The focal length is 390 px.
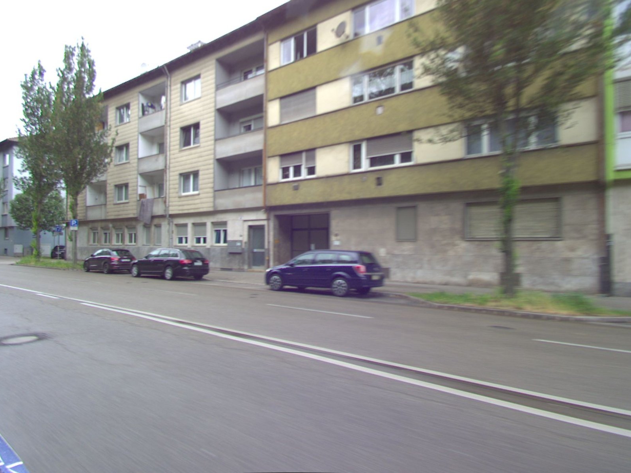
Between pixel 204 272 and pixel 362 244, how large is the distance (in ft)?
24.0

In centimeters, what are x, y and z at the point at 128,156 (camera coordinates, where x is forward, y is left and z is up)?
(2903, 1415, 586)

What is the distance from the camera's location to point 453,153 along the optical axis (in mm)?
14878

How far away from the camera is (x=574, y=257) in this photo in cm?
1291

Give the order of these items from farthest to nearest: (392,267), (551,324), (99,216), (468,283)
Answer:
(99,216), (392,267), (468,283), (551,324)

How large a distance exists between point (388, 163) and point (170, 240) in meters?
15.6

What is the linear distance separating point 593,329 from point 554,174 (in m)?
6.04

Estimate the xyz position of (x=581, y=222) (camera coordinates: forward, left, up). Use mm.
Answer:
(12835, -8343, 423)

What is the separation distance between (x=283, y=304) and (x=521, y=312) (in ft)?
20.9

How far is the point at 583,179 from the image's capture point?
1251 centimetres

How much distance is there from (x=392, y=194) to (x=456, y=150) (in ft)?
9.32

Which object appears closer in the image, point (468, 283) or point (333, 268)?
point (333, 268)

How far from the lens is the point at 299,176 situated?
19707 millimetres

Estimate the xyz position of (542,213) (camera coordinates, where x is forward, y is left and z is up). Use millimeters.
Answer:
(13557, -7563, 751)

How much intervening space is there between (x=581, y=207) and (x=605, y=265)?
1823 mm

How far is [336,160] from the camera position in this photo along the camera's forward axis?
58.9ft

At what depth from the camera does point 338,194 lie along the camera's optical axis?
1773cm

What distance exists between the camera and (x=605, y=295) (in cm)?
1245

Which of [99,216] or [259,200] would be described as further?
[99,216]

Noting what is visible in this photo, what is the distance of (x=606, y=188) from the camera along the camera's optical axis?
12.1m

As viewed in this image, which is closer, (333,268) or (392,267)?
(333,268)

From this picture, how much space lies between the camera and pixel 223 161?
2245cm

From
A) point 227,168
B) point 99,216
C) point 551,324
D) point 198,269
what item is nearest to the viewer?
point 551,324
